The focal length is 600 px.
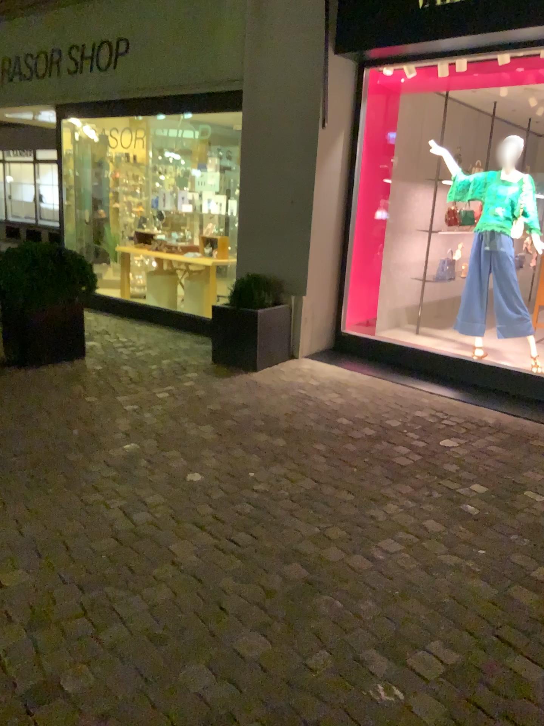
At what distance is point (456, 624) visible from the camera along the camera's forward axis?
210cm

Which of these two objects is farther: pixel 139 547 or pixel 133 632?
pixel 139 547

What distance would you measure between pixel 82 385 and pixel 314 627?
9.60 feet

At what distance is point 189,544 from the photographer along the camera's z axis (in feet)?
8.27

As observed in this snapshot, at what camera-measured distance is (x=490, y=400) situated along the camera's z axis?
459 centimetres

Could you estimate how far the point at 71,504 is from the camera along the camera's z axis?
110 inches

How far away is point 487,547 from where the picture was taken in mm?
2559

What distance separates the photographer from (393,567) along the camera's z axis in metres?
2.41

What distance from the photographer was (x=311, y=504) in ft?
9.47

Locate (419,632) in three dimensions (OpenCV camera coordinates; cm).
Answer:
(50, 94, 205)

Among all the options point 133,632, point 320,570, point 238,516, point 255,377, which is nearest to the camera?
point 133,632

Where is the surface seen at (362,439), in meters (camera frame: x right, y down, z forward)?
(0.56, 0.52, 3.70)

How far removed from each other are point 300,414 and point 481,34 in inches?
113

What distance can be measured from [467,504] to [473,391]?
2.01 meters

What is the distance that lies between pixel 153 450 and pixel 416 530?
151 cm

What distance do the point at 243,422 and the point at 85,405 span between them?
1.09 meters

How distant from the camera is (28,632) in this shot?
198 cm

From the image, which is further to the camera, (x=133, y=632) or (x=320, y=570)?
(x=320, y=570)

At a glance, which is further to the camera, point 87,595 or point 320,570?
point 320,570

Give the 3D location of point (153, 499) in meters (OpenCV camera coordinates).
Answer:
(-0.56, 0.68, 2.88)

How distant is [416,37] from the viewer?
4.37 metres

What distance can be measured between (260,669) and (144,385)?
9.46ft

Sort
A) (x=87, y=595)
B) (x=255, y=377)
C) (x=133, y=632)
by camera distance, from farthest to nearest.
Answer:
(x=255, y=377)
(x=87, y=595)
(x=133, y=632)
